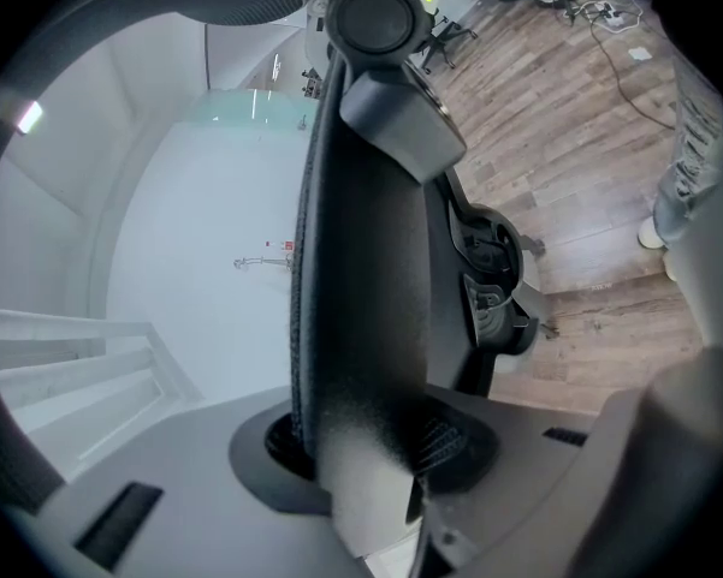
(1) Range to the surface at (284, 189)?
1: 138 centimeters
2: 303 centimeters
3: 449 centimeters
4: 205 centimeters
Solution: 1
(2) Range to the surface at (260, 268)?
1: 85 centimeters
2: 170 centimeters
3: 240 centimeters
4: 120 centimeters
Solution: 4
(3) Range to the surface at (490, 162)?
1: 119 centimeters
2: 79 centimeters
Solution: 2
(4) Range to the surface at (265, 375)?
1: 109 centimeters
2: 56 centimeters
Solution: 1
